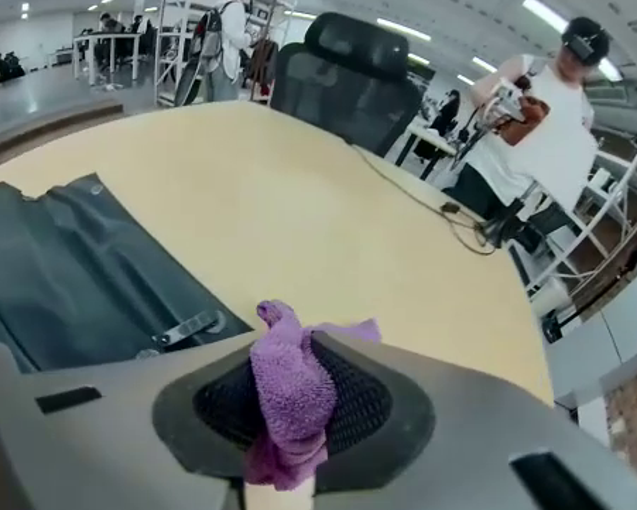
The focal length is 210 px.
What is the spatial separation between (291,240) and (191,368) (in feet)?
0.682

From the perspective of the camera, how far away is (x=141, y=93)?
1956 millimetres

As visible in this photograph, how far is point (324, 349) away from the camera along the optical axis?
93 mm

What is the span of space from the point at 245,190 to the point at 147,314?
22.3cm

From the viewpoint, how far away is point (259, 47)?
4.776 feet

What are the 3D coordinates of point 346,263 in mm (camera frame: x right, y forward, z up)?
(36, 273, -11)

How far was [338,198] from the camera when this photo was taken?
14.64 inches

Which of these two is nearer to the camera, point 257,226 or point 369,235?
point 257,226

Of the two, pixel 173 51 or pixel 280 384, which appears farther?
pixel 173 51

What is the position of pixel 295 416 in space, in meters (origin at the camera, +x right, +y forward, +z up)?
(-0.008, 0.081, -0.069)

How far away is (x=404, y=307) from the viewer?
0.257 metres

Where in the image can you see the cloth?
(287, 384)

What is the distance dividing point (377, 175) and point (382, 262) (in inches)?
11.99

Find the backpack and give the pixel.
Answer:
(52, 271)

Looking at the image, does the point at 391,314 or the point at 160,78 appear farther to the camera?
the point at 160,78

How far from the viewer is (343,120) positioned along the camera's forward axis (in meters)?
0.649

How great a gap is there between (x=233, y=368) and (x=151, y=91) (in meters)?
4.028

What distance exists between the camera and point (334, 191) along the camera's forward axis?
384mm

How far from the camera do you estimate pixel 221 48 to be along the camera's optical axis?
112.5 cm
